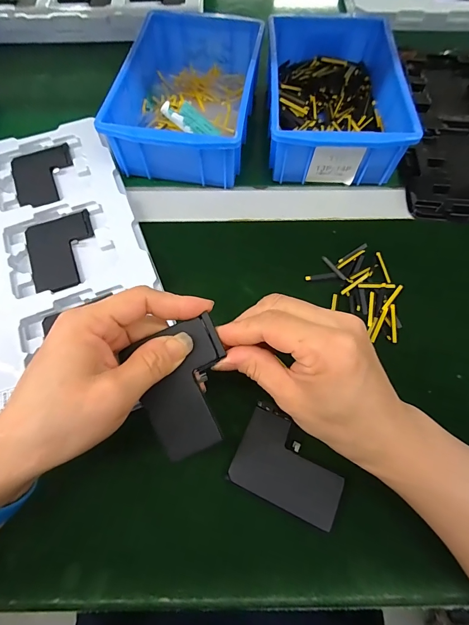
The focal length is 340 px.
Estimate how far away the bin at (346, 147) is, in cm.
36.4
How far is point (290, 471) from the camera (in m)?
0.236
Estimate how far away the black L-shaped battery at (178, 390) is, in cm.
20.5
